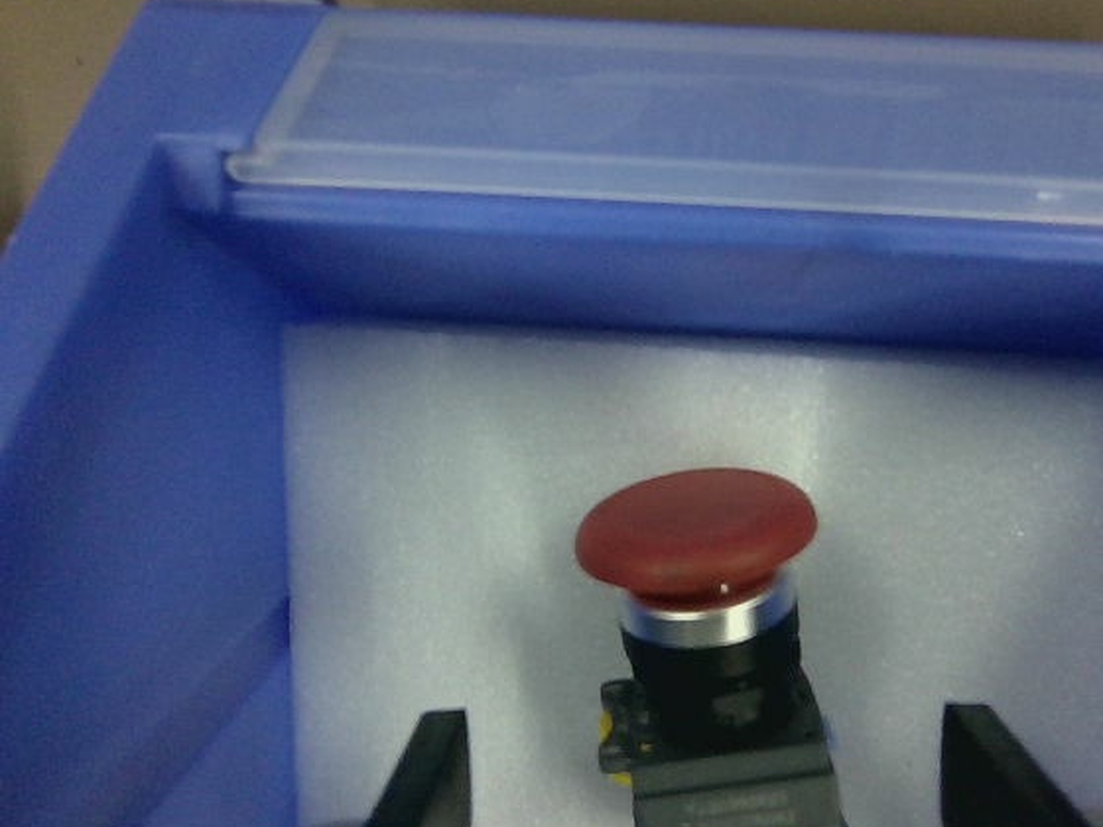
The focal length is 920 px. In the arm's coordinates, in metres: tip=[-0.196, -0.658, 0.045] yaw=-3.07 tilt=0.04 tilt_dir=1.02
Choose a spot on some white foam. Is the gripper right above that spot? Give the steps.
White foam: at (1017, 554)
Spot straight below the gripper: (701, 741)
Offset right in the image ~ 0.059 m
Offset up in the image ~ 0.029 m
Image right, in the arm's axes = (cos(yaw), sin(yaw)) = (cos(-3.07), sin(-3.07)) = (-0.997, -0.072)
Image up, in the arm's axes = (-sin(yaw), cos(yaw)) = (0.072, -0.997)
Move = offset right * image right + offset up * image up = 0.059 * (-0.997, -0.072) + 0.029 * (0.072, -0.997) = (-0.057, -0.033) m
New position = tip + move = (-0.196, -0.658) + (-0.057, -0.033) = (-0.253, -0.691) m
Distance to move = sqrt((-0.057)**2 + (-0.033)**2) = 0.066 m
Lined up (within 0.02 m)? 0.066 >= 0.02, so no
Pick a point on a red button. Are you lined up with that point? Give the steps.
Red button: at (690, 538)
Spot straight below the gripper: (701, 741)
Offset right in the image ~ -0.002 m
Offset up in the image ~ 0.039 m
Image right, in the arm's axes = (cos(yaw), sin(yaw)) = (cos(-3.07), sin(-3.07)) = (-0.997, -0.072)
Image up, in the arm's axes = (-sin(yaw), cos(yaw)) = (0.072, -0.997)
Move = offset right * image right + offset up * image up = -0.002 * (-0.997, -0.072) + 0.039 * (0.072, -0.997) = (0.005, -0.039) m
New position = tip + move = (-0.196, -0.658) + (0.005, -0.039) = (-0.191, -0.697) m
Distance to move = sqrt(0.005**2 + (-0.039)**2) = 0.039 m
Lined up (within 0.02 m)? 0.039 >= 0.02, so no
